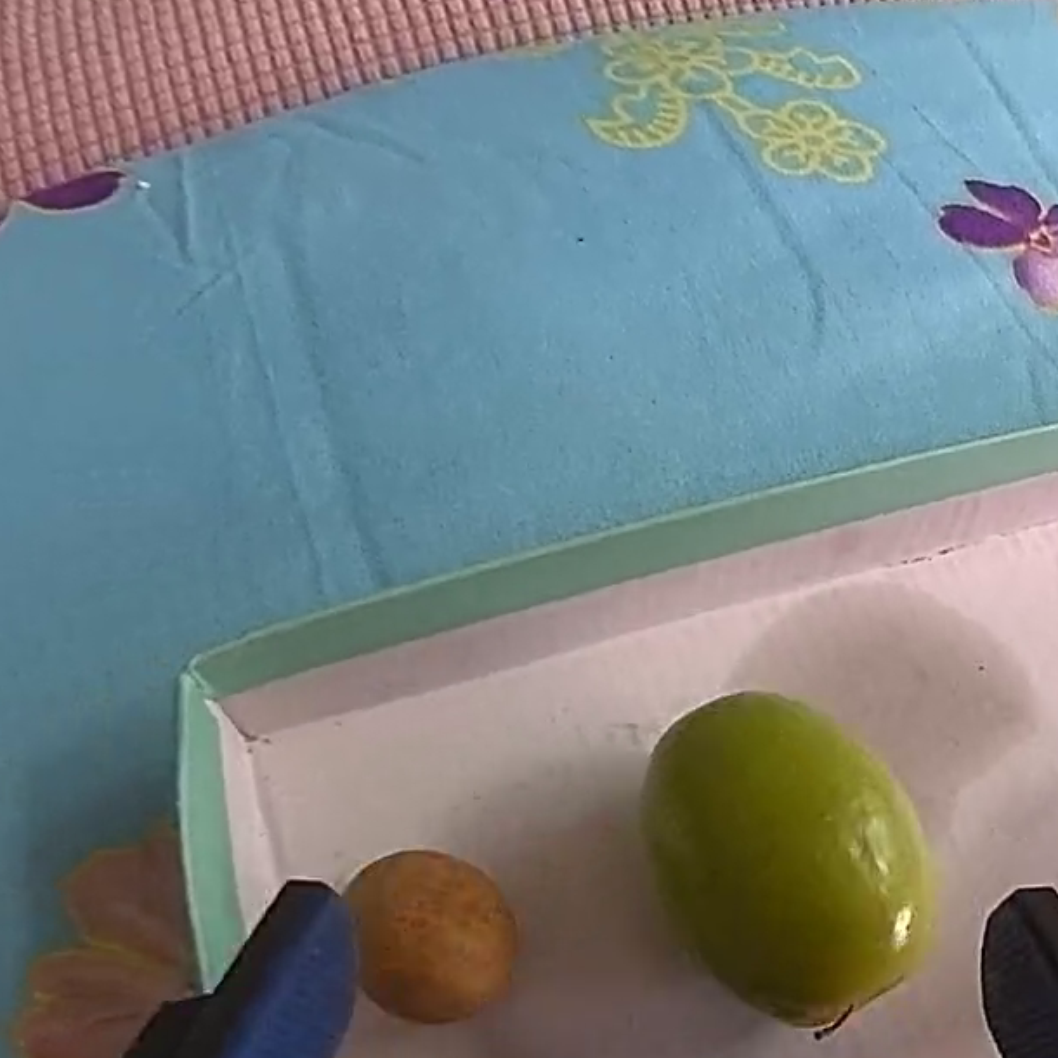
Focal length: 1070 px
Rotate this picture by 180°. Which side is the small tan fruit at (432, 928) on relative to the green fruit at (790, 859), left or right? right
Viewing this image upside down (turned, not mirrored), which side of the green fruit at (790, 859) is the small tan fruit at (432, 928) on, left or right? right
